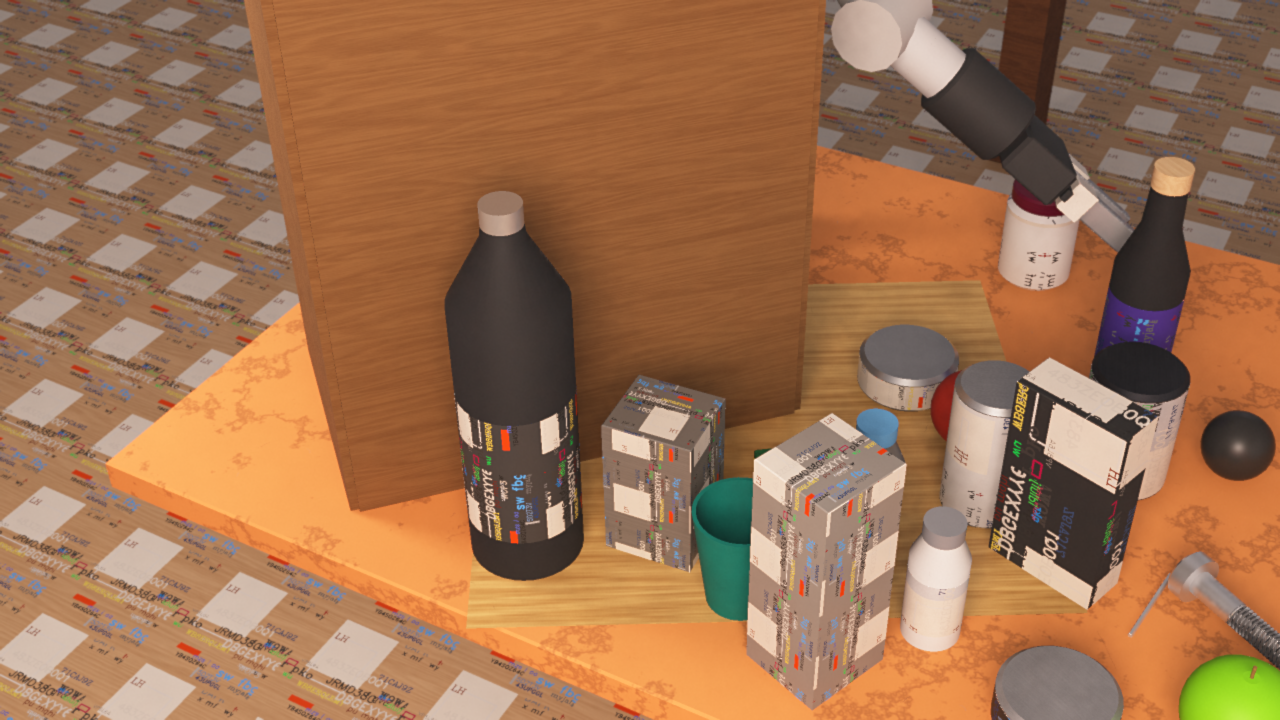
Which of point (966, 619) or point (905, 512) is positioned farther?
point (905, 512)

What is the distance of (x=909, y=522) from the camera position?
1248 mm

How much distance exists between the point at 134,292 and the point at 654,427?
1.679m

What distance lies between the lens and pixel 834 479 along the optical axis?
100.9cm

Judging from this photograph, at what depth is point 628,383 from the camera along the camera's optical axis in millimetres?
1275

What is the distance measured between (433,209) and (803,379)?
1.358 ft

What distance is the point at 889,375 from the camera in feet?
4.387

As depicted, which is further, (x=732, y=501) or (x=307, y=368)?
(x=307, y=368)

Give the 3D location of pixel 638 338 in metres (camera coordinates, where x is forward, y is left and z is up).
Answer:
(1.250, 0.001, 0.017)

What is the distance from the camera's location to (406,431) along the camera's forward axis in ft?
4.043

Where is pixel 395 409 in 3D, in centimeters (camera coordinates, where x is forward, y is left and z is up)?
(121.6, 18.7, -3.8)

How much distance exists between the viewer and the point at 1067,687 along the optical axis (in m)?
1.072

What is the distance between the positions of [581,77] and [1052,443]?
0.419 meters

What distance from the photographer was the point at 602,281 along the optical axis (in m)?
1.205

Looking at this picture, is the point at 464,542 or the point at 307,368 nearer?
the point at 464,542

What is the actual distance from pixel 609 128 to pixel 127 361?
1545mm

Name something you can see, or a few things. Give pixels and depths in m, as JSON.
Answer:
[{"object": "ball", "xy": [1238, 445], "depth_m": 1.245}]

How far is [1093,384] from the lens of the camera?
111.7 centimetres
